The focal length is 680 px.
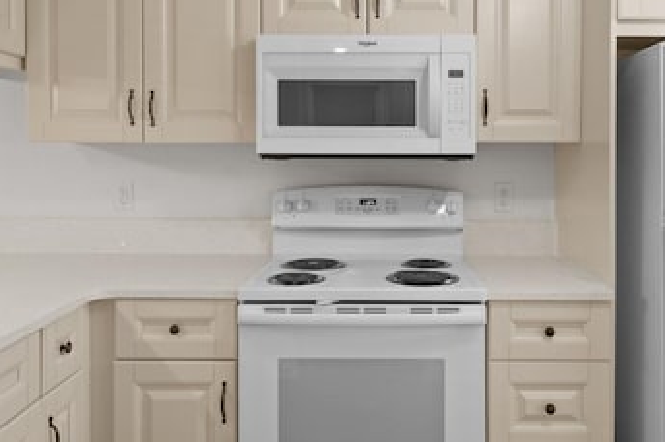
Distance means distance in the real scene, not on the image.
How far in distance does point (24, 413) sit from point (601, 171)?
1.77 m

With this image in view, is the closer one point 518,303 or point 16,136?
point 518,303

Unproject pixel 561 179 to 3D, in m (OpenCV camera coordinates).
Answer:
(0.89, -0.16, 2.58)

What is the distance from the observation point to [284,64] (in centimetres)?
226

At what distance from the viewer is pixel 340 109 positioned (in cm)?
230

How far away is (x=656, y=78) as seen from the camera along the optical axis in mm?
1907

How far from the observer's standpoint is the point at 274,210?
266 cm

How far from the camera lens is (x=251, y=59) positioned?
7.83ft

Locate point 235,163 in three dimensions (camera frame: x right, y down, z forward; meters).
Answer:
(-0.38, -0.23, 2.77)

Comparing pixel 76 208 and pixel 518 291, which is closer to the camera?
pixel 518 291

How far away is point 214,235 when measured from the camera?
276cm

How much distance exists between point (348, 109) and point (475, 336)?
85 centimetres

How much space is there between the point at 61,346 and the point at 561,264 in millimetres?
1676

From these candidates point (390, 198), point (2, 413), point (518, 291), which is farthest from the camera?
point (390, 198)

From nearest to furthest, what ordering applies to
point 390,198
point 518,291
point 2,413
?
point 2,413 → point 518,291 → point 390,198

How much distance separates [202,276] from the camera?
2.33 meters

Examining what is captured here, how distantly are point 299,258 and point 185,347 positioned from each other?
2.00ft

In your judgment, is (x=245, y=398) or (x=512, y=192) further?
(x=512, y=192)

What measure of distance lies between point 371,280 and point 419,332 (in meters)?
0.26

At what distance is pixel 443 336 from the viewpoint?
2088 mm

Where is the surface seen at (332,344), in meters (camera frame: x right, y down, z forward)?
(0.01, 0.37, 2.12)

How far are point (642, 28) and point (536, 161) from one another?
0.75 meters

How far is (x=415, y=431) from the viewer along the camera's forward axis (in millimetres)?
2123
